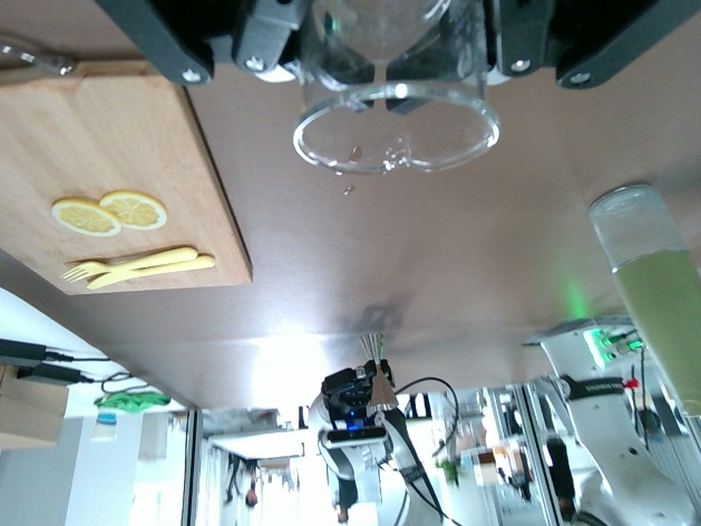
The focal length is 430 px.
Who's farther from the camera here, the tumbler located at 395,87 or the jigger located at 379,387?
the jigger
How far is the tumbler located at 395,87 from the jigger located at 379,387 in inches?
approx. 28 inches
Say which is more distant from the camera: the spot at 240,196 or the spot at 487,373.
the spot at 487,373
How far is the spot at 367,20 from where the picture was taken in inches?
approx. 4 inches
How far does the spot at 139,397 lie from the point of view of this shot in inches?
approx. 47 inches
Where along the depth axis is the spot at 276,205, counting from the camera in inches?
approx. 17 inches
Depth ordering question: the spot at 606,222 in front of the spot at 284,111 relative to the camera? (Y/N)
N
